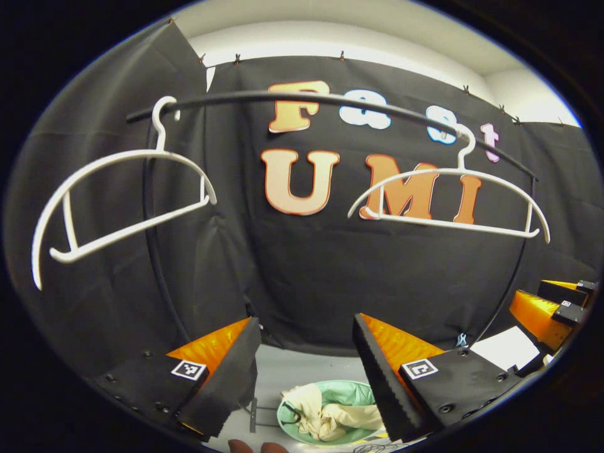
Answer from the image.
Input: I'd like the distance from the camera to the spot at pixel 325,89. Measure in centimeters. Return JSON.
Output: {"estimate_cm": 75.1}
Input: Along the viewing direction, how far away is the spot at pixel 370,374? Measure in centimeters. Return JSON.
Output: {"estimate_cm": 7.8}
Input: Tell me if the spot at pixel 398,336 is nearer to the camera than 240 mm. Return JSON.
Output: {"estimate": true}
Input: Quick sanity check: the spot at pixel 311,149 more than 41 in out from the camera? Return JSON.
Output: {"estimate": false}
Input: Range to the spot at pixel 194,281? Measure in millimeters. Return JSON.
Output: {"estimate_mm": 738}
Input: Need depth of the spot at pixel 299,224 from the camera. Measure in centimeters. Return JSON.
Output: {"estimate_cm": 92.0}
